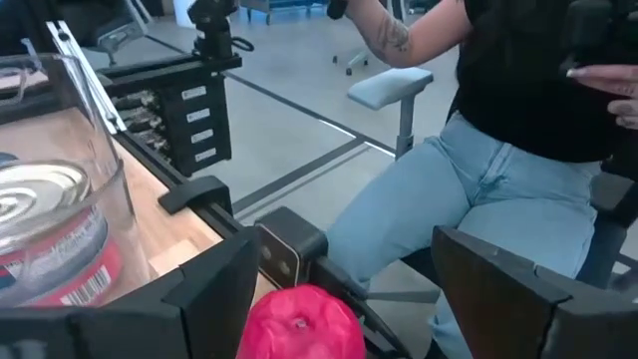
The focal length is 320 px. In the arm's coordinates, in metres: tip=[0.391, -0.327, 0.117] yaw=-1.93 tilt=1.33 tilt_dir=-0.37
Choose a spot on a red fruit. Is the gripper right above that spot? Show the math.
Red fruit: at (302, 324)
Going straight down, the gripper lands at: (339, 348)
Error right in the image ≈ -0.018 m
Error up in the image ≈ 0.013 m
Image right, in the arm's axes = (cos(yaw), sin(yaw)) = (cos(-1.93), sin(-1.93)) = (-0.352, -0.936)
Image up, in the arm's axes = (-sin(yaw), cos(yaw)) = (0.936, -0.352)
Move = error right * image right + error up * image up = -0.018 * (-0.352, -0.936) + 0.013 * (0.936, -0.352) = (0.019, 0.012) m
Target = tip + move = (0.391, -0.327) + (0.019, 0.012) = (0.410, -0.315) m
Length of the move = sqrt(0.019^2 + 0.012^2) = 0.022 m
Lined up (within 0.02 m)? 0.022 >= 0.02, so no
